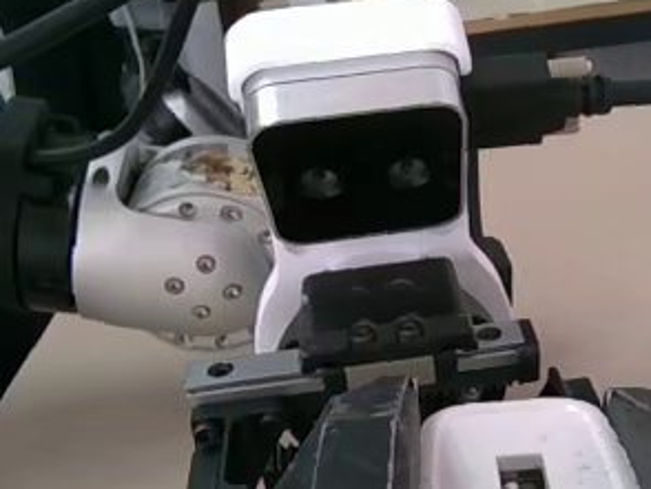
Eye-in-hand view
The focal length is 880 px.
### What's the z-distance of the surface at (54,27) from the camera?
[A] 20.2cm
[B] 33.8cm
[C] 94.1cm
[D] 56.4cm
[A]

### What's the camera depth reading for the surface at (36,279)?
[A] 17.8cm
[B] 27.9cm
[B]

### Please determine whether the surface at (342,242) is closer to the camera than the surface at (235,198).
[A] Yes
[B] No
[A]

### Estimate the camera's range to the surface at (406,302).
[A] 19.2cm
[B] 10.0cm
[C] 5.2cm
[A]

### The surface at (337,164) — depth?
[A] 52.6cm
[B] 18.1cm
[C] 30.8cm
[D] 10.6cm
[B]

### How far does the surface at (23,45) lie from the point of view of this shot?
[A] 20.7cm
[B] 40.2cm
[A]

